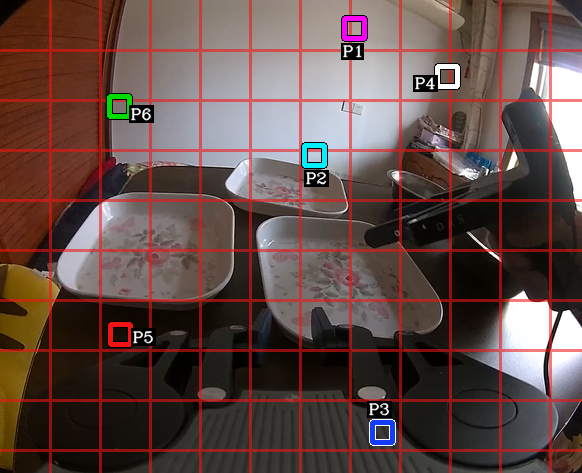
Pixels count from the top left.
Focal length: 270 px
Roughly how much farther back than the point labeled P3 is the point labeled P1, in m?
It's 1.37m deeper.
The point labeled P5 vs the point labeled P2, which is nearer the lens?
The point labeled P5 is nearer.
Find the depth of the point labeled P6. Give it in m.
1.47m or so.
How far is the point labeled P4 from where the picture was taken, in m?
1.66m, roughly.
